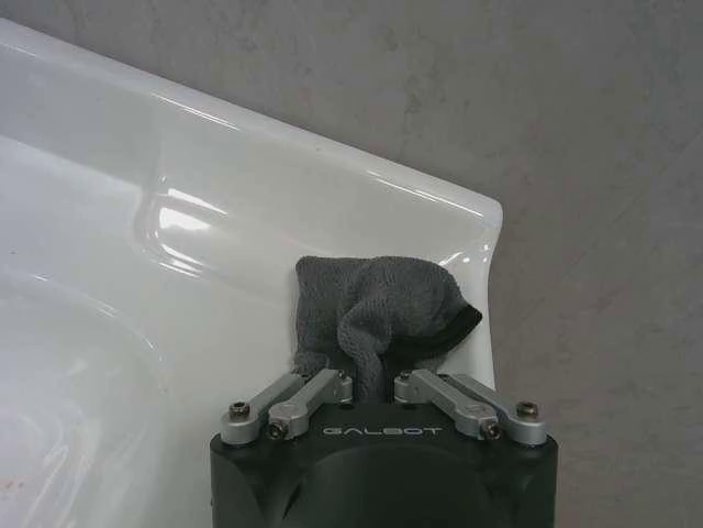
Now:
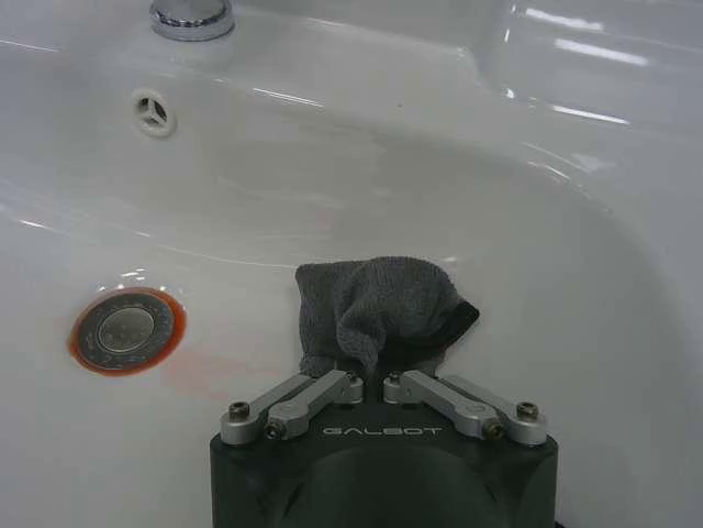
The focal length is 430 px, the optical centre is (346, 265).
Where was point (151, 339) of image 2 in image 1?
out of view
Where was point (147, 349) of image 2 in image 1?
out of view
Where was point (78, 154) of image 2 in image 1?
out of view
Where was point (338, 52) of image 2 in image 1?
out of view
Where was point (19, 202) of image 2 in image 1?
out of view
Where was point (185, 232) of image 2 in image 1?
out of view
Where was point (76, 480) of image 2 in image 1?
out of view
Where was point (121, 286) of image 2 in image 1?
out of view
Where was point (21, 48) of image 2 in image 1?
out of view
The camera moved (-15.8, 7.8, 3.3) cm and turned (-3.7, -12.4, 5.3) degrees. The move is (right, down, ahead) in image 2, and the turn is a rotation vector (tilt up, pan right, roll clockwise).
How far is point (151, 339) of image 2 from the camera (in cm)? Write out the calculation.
Same point in image 1: out of view, so can't triangulate
Depth by eye ≈ 27.0 cm
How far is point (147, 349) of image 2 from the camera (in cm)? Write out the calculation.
Same point in image 1: out of view, so can't triangulate
Depth by eye ≈ 26.7 cm
